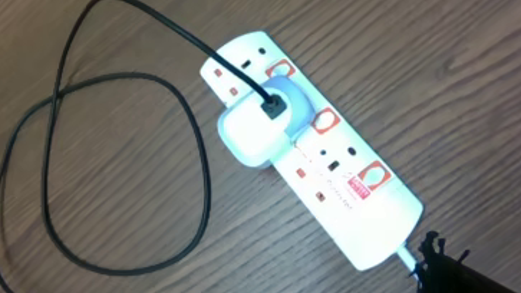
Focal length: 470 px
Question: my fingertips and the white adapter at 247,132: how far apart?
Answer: 25.4 centimeters

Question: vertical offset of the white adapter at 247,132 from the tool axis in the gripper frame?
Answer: down 8.9 centimeters

